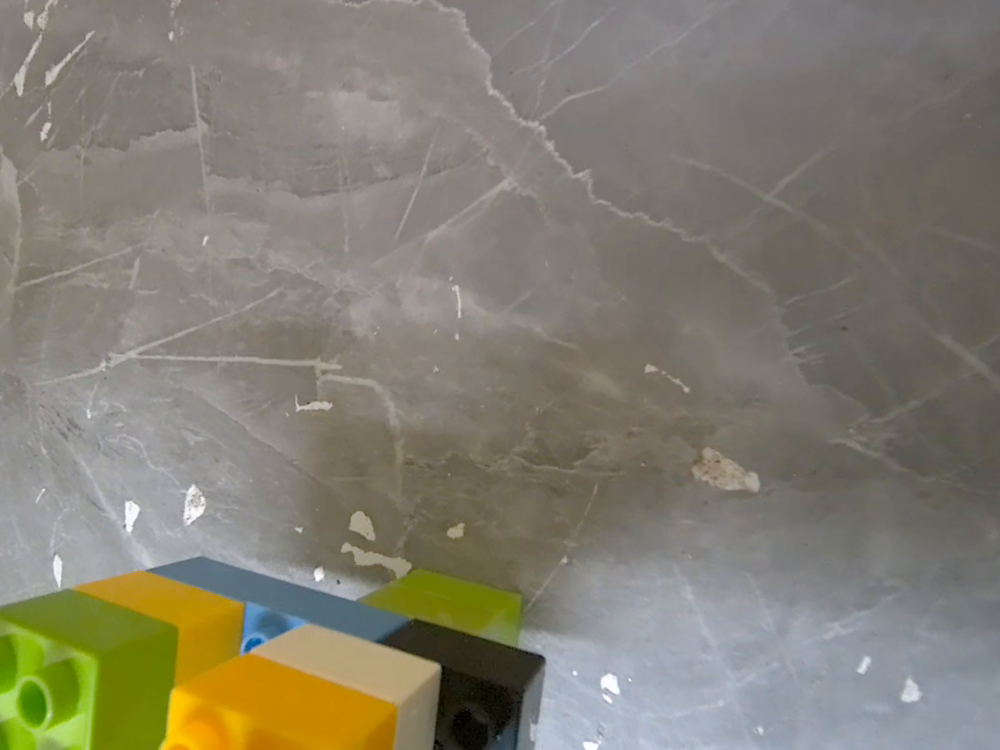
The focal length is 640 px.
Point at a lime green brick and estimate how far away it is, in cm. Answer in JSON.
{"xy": [452, 603], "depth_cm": 16.3}
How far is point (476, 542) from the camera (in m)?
0.18
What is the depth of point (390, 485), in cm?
19.3
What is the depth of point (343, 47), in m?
0.20
